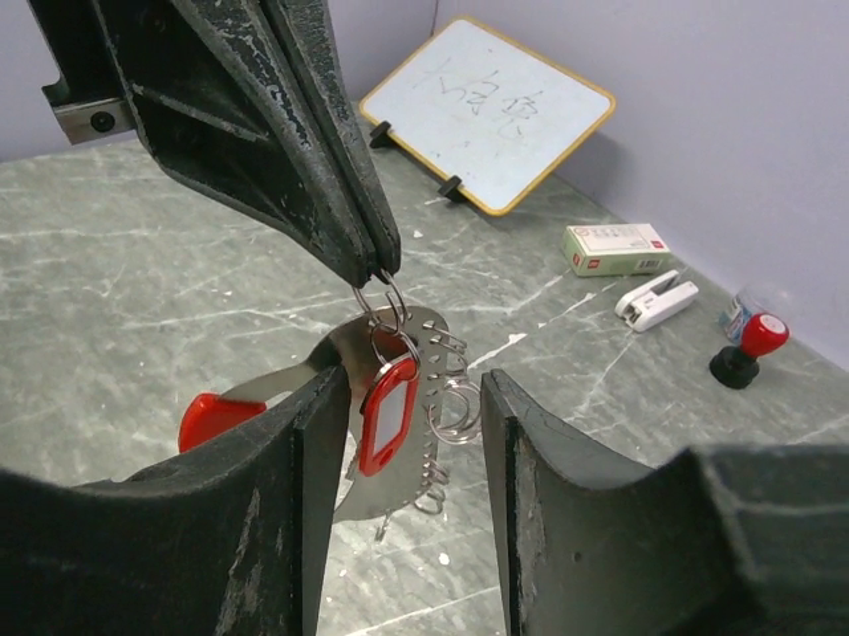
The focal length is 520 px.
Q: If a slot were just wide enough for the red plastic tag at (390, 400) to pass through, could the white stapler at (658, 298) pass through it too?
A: no
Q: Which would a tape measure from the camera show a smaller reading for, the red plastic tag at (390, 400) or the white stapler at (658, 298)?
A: the red plastic tag
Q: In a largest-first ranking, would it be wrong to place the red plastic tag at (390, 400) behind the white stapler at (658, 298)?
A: no
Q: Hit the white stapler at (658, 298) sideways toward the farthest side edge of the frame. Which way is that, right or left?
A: left
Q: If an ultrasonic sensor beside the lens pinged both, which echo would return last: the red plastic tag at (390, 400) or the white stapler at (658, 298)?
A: the white stapler
